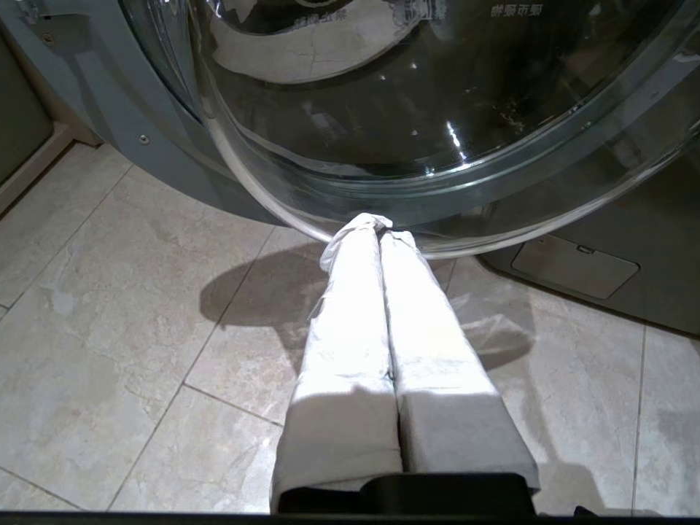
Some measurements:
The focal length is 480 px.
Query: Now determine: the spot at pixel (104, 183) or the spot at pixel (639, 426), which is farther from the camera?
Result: The spot at pixel (104, 183)
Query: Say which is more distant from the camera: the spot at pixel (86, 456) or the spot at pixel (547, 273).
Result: The spot at pixel (547, 273)
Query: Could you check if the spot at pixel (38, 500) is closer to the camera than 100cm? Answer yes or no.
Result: Yes
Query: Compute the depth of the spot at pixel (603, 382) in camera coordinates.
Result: About 76.8cm
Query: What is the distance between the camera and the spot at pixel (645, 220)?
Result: About 64.5cm
